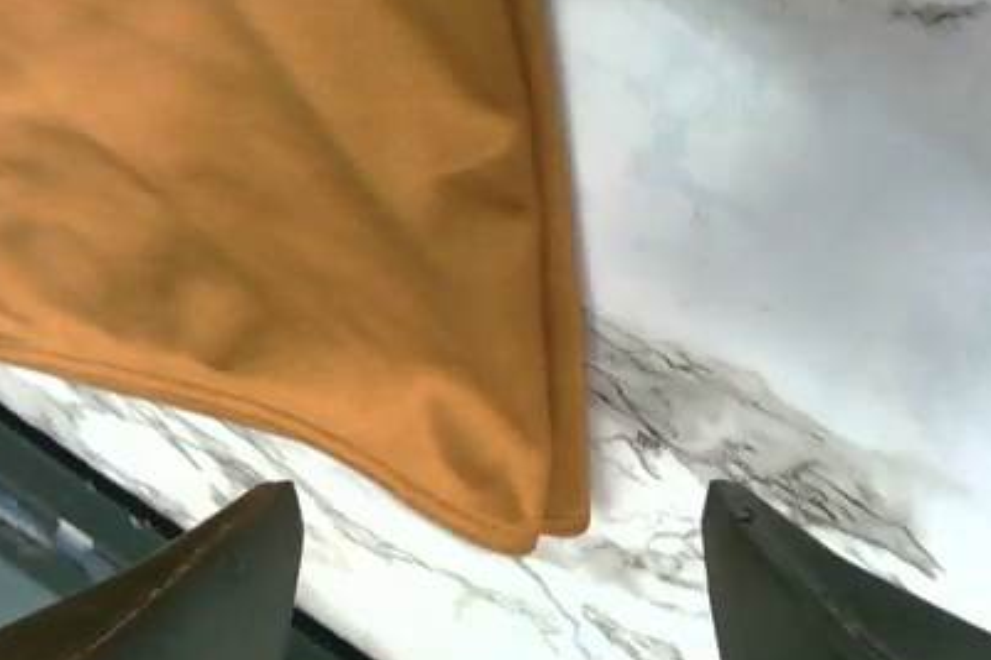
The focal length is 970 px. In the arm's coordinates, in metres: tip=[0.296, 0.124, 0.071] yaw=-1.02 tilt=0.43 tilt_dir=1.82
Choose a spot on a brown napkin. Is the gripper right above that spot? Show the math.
Brown napkin: at (149, 80)
Where the gripper would land: (626, 290)
Offset right in the picture ≈ -0.103 m
Offset up in the picture ≈ 0.027 m
Picture right, in the arm's axes = (cos(yaw), sin(yaw)) = (cos(-1.02), sin(-1.02)) = (0.523, -0.852)
Picture up, in the arm's axes = (-sin(yaw), cos(yaw)) = (0.852, 0.523)
Move = offset right · picture right + offset up · picture up = -0.103 · (0.523, -0.852) + 0.027 · (0.852, 0.523) = (-0.031, 0.102) m
New position = tip + move = (0.296, 0.124) + (-0.031, 0.102) = (0.265, 0.226) m
Distance to move = √((-0.031)² + 0.102²) = 0.107 m
Lined up (within 0.02 m)? 0.107 ≥ 0.02, so no
